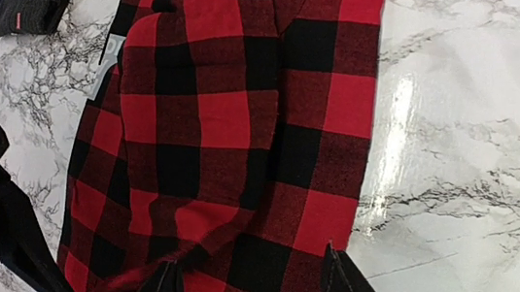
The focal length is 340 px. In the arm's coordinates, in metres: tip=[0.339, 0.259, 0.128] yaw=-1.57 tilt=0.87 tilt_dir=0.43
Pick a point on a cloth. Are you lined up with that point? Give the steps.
Cloth: pixel (221, 148)
Going straight down, the gripper lands at: (323, 242)
Error right in the picture ≈ -0.065 m
Error up in the picture ≈ 0.063 m
Picture right, in the arm's axes = (cos(yaw), sin(yaw)) = (cos(-1.57), sin(-1.57)) = (0.001, -1.000)
Picture up, in the arm's axes = (-sin(yaw), cos(yaw)) = (1.000, 0.001)
Move = error right × picture right + error up × picture up = -0.065 × (0.001, -1.000) + 0.063 × (1.000, 0.001) = (0.063, 0.065) m
Target = tip + move = (0.339, 0.259) + (0.063, 0.065) = (0.402, 0.324) m
Length of the move = √(0.063² + 0.065²) = 0.091 m
Lined up (within 0.02 m)? 0.091 ≥ 0.02, so no
